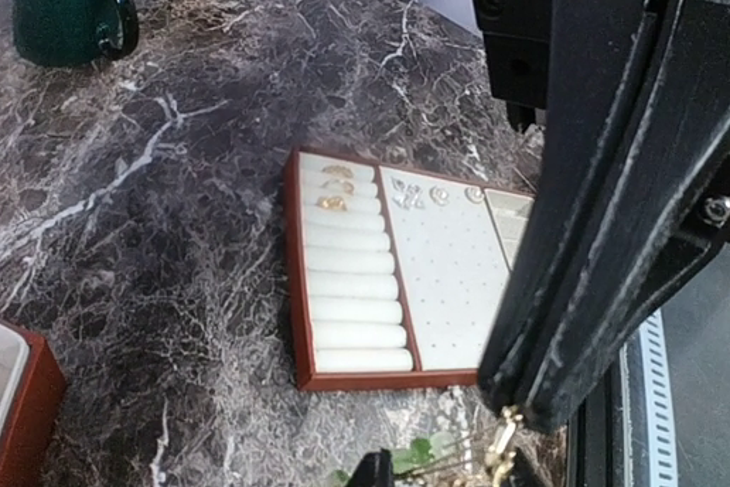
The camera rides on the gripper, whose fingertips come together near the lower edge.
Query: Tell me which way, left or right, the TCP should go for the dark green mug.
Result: Left
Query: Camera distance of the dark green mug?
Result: About 0.238 metres
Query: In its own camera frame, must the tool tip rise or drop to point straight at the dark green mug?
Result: Up
